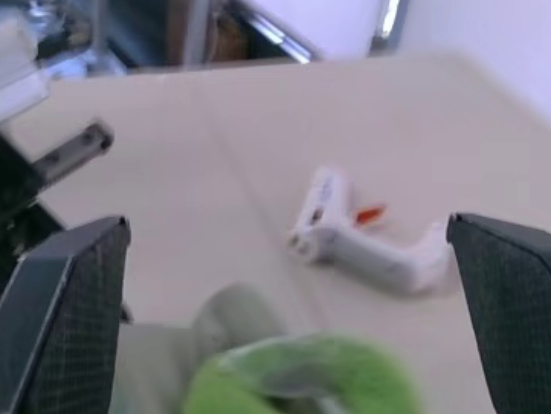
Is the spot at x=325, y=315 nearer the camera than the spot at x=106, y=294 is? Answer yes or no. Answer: no
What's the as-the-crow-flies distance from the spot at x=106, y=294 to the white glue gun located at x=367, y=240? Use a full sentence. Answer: Going straight from the spot at x=106, y=294 to the white glue gun located at x=367, y=240 covers 41.7cm.
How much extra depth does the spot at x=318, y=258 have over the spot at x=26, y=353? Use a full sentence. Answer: Behind the spot at x=26, y=353, at a greater camera distance, sits the spot at x=318, y=258, by 43.4cm.
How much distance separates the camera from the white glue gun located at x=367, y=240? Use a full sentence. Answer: The camera sees the white glue gun located at x=367, y=240 at a depth of 49.2cm.
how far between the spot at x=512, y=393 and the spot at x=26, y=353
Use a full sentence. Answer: Taking depth into account, the spot at x=512, y=393 and the spot at x=26, y=353 are 6.3cm apart.
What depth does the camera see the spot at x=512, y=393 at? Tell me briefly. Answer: The scene depth at the spot at x=512, y=393 is 8.4cm.
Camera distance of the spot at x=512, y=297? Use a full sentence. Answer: From the viewpoint of this photo, the spot at x=512, y=297 is 8.4cm away.
